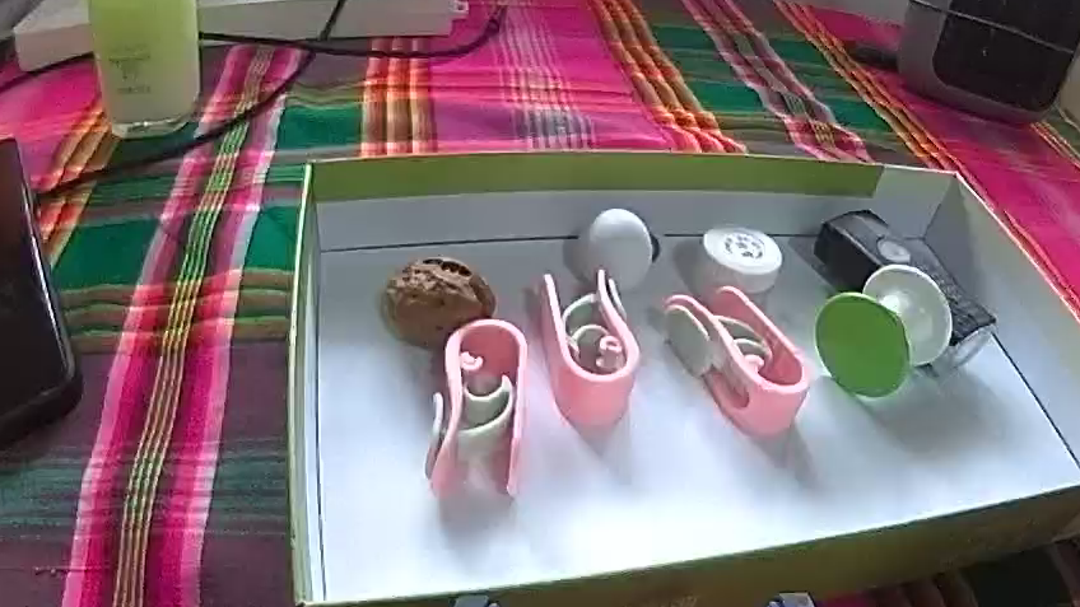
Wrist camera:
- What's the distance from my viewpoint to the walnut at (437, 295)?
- 20.0 cm.
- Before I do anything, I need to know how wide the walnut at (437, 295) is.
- 2.8 cm.
